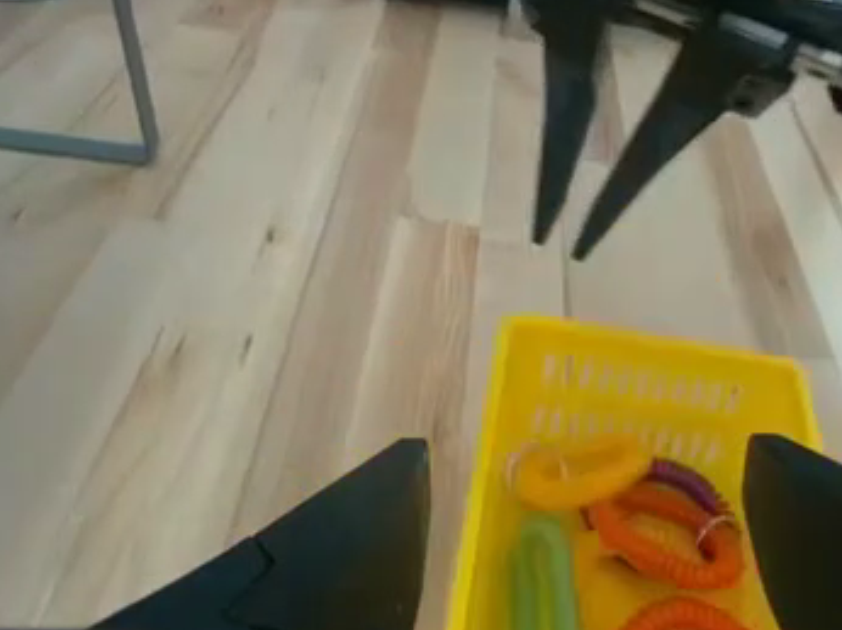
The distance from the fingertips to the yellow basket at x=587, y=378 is nineteen centimetres.
